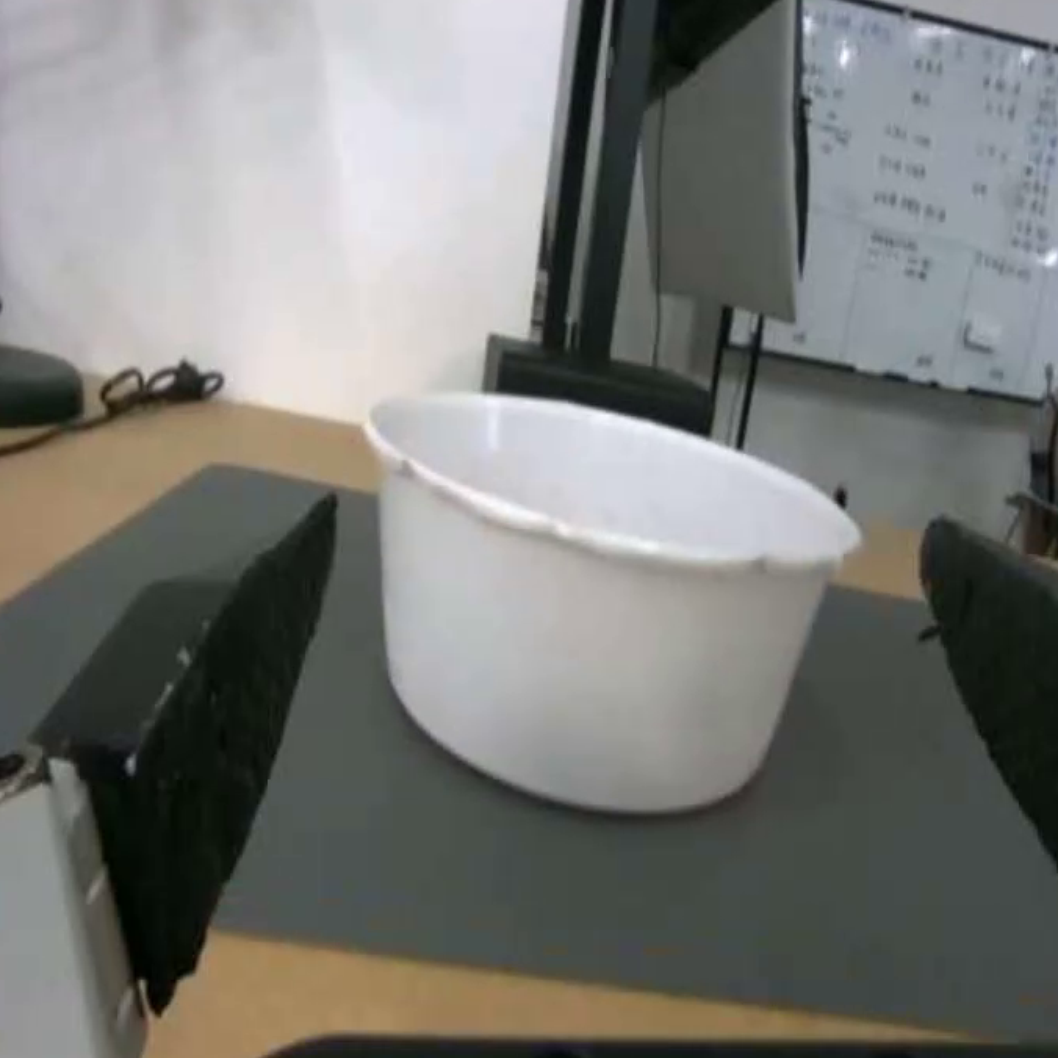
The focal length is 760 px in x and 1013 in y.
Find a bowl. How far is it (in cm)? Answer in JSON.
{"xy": [601, 578], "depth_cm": 26.3}
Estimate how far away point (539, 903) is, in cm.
26.2
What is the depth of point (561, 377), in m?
0.644
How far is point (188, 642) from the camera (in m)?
0.088
